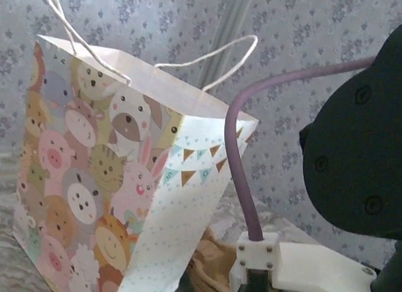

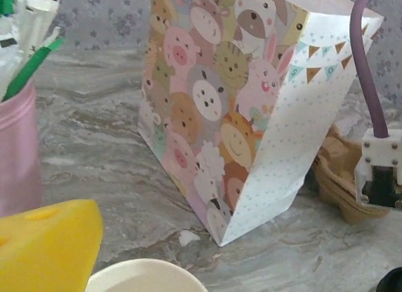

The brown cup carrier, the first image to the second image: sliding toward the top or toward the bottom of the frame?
Toward the top
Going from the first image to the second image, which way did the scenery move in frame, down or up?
Up
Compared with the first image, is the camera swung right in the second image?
No
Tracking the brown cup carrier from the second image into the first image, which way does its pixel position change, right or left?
Left
